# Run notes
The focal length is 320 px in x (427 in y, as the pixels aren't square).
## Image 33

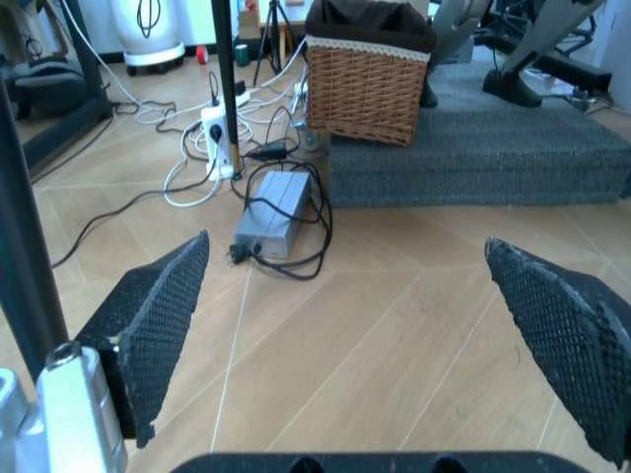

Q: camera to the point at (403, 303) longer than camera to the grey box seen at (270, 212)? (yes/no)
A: no
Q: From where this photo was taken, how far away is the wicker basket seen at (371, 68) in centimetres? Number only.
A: 79.5
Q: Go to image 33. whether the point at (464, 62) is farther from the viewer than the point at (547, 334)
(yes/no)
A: yes
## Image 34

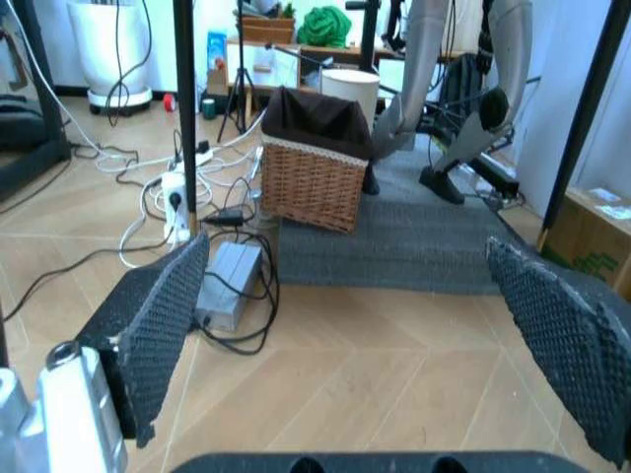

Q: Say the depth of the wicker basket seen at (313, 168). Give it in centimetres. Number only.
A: 91.8
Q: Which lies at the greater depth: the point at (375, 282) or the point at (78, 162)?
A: point at (78, 162)
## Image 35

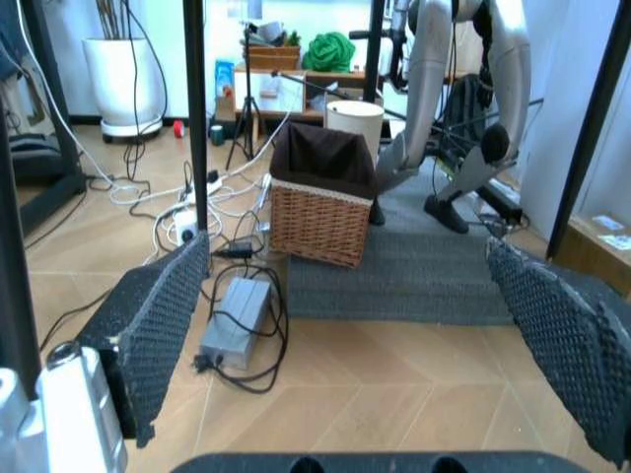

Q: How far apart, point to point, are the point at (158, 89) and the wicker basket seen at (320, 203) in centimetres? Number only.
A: 201.4
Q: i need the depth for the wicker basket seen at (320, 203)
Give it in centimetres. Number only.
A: 94.7
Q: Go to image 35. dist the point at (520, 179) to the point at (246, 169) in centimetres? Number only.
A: 163.9
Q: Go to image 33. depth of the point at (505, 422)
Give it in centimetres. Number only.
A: 49.0
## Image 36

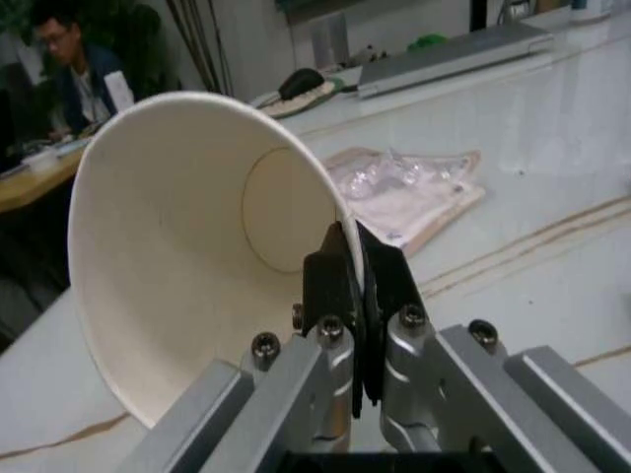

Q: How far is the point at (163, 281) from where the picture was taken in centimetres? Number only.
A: 17.6
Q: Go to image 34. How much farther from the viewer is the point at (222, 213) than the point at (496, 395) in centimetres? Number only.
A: 47.4
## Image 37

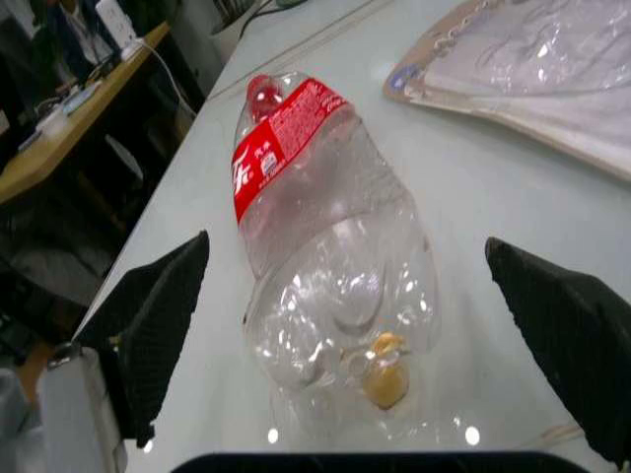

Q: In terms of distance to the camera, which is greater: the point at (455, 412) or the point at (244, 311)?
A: point at (244, 311)
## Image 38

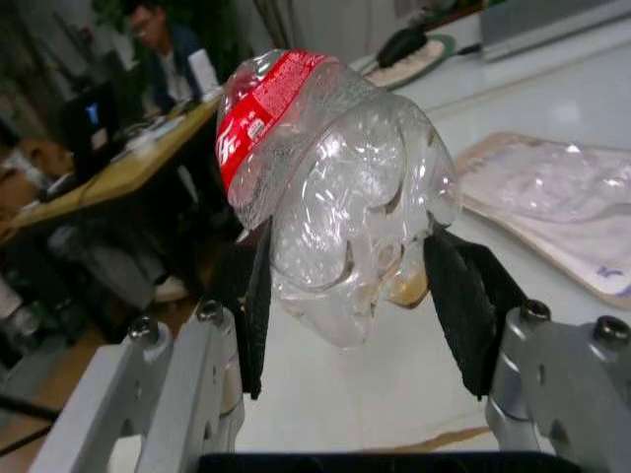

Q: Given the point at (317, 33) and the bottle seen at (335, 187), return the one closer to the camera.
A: bottle seen at (335, 187)
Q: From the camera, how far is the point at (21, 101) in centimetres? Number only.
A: 264.1
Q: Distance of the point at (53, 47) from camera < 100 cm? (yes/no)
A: no
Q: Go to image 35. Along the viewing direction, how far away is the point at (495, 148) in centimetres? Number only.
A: 102.1
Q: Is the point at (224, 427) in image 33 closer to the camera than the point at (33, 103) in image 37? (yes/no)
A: yes
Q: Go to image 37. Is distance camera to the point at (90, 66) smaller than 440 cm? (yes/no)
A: yes
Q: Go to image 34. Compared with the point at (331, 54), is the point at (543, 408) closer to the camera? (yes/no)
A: yes
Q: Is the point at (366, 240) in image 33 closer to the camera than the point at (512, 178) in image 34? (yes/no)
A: yes
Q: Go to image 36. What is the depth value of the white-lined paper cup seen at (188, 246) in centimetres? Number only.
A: 18.1
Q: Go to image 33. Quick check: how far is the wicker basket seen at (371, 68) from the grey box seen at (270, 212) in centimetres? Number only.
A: 37.0
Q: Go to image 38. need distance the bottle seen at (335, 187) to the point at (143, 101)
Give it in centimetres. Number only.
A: 282.5
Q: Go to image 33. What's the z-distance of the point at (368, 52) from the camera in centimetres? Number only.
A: 77.8
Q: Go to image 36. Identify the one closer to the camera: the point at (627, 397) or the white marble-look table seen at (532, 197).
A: point at (627, 397)
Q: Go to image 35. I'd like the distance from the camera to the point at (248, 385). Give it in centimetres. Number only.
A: 83.4
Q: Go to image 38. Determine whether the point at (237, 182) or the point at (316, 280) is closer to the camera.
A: point at (316, 280)
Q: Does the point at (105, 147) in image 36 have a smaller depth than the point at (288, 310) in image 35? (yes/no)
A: yes
